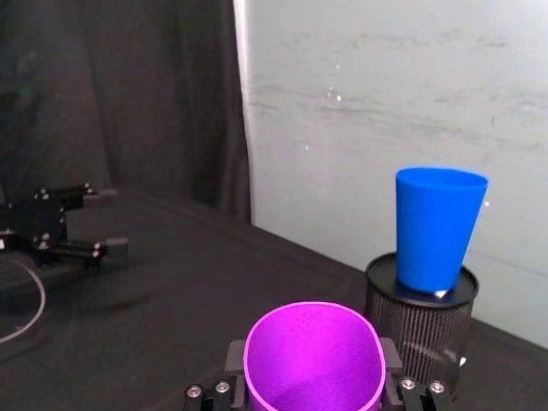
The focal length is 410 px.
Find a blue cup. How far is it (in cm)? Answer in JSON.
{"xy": [440, 199], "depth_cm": 26.7}
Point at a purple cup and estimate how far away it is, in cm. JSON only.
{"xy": [313, 357], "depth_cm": 17.1}
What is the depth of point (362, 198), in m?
0.849
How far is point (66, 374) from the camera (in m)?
0.348
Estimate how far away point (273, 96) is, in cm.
97.0
